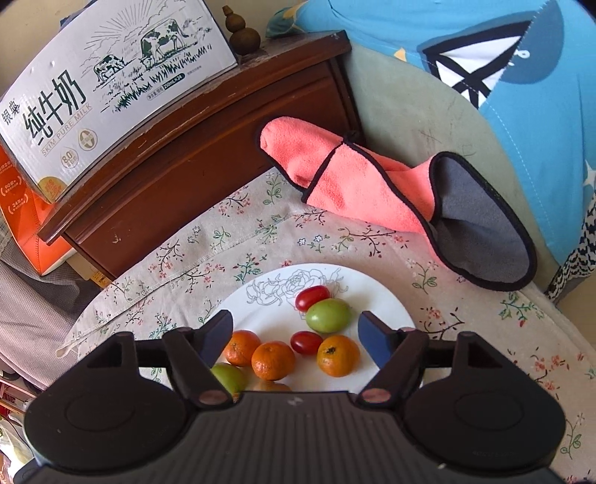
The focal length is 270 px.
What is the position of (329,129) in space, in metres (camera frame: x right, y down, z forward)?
(0.051, -0.172, 0.365)

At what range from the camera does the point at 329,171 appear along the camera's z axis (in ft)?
1.041

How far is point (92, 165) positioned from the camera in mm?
293

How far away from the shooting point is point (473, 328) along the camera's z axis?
0.602 feet

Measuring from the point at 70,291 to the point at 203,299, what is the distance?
440 millimetres

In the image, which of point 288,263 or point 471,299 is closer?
point 471,299

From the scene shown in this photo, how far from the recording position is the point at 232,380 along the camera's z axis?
0.206 metres

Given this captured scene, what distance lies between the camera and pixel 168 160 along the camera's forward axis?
31.1cm

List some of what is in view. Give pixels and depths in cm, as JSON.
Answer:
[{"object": "pink cloth mitt", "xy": [357, 185], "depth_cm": 30.9}, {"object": "cherry tomato", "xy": [306, 342], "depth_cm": 21.3}, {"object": "plate", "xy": [268, 317], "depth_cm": 26.1}]

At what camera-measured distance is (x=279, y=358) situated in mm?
203

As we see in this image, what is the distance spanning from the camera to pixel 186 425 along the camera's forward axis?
0.046m

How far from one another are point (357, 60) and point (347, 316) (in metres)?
0.301

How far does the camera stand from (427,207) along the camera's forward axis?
0.825ft

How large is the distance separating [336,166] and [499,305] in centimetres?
22.9

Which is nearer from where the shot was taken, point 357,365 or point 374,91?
point 357,365

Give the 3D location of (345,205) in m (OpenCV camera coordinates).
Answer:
(0.062, -0.053, 0.325)

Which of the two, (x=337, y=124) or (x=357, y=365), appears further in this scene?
(x=337, y=124)

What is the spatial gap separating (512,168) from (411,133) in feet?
0.471
